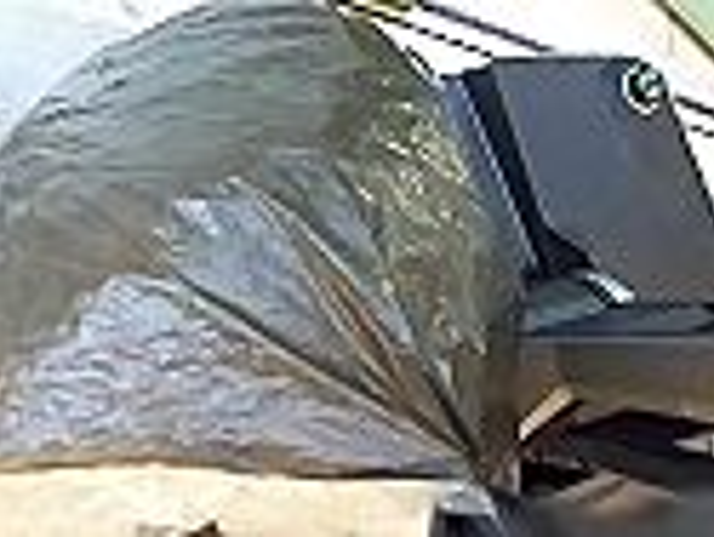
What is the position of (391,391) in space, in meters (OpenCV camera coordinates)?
(0.008, 0.030, 0.126)

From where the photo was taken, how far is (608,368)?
237 mm

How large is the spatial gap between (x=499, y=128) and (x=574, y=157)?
8.5 centimetres

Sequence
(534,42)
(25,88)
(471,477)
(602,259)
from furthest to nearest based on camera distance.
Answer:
(534,42) → (25,88) → (602,259) → (471,477)

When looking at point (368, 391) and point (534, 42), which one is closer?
point (368, 391)

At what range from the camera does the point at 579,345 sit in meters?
0.250

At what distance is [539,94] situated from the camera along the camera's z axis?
0.553m

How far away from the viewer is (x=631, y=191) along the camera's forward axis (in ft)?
1.807

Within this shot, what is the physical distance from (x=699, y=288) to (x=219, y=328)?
581 millimetres

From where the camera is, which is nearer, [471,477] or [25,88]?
[471,477]

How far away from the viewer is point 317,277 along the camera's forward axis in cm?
13.8

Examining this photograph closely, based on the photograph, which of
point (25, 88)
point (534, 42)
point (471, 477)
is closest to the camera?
point (471, 477)

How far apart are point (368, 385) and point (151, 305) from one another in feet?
0.195

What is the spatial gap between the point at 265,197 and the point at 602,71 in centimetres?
56.3

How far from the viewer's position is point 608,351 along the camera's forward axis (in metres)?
0.235

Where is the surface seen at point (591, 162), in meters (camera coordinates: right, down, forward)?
(0.252, -0.114, 0.547)

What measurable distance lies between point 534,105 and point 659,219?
0.186 m

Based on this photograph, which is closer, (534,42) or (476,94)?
(476,94)

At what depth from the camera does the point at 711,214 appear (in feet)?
1.882

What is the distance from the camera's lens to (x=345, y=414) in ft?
0.403

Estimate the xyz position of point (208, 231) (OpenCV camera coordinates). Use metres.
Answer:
(-0.040, -0.010, 0.143)

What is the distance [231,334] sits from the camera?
131 mm
